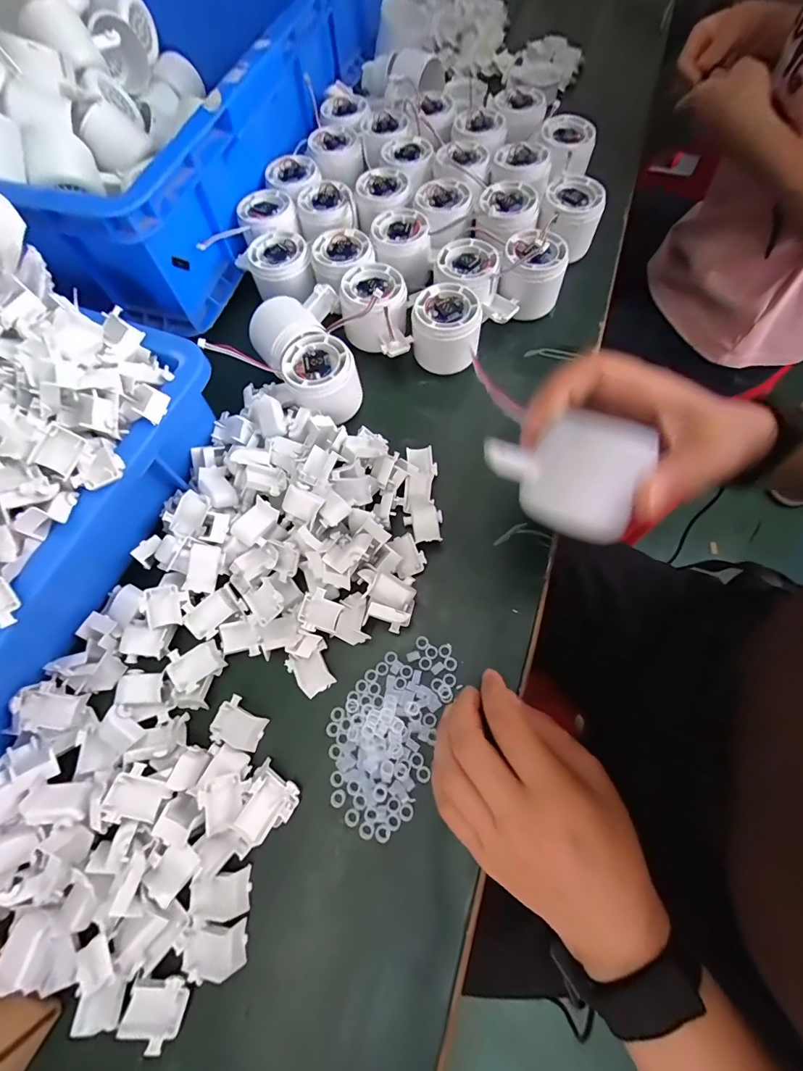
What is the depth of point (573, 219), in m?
0.383
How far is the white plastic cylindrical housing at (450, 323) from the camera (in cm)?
36.4
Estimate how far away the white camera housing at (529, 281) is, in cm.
37.9
